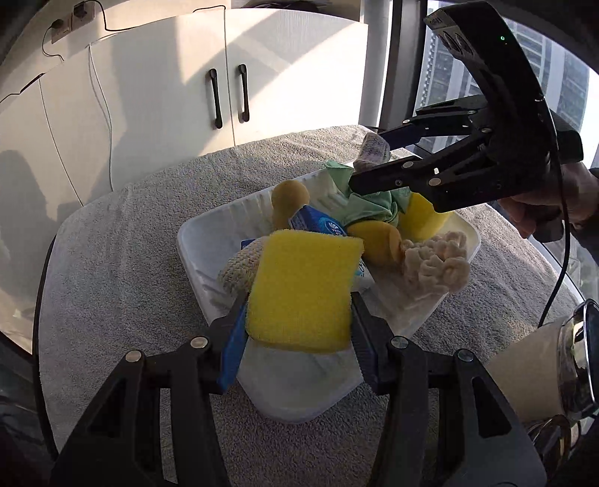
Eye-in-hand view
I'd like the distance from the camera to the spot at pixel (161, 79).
Looks like 29.3 cm.

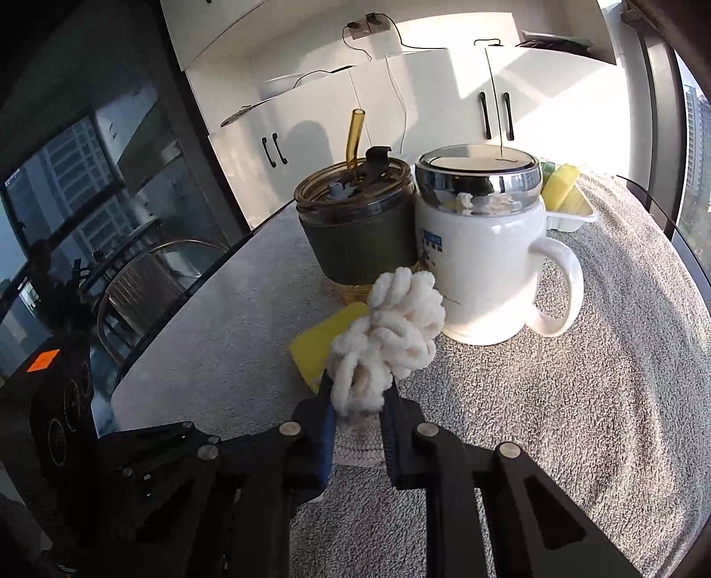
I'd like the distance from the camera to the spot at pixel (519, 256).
Looks like 12.5 cm.

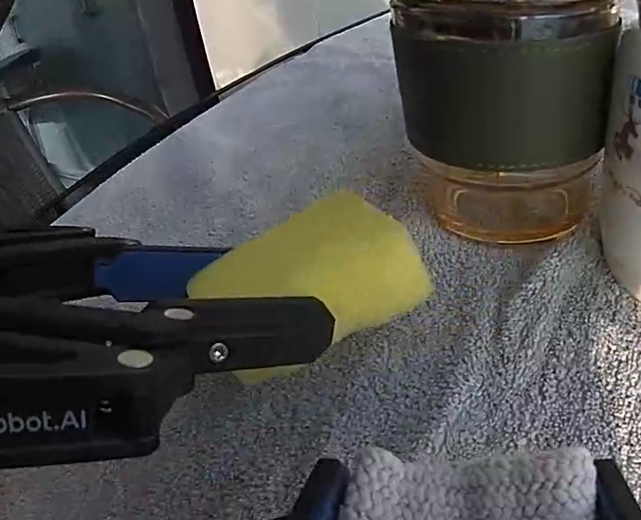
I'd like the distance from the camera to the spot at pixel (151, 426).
Looks like 9.7 cm.

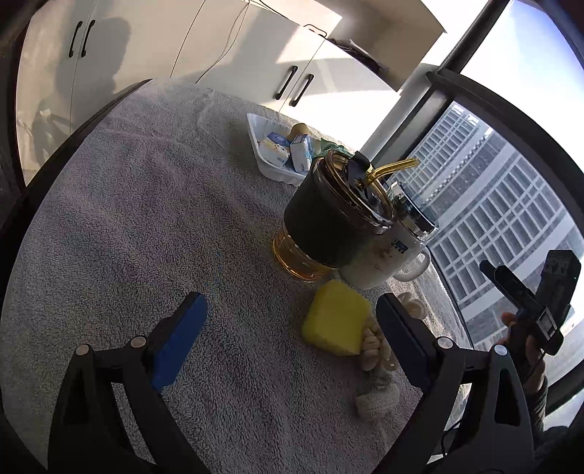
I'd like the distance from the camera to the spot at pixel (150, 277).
Looks like 14.9 cm.

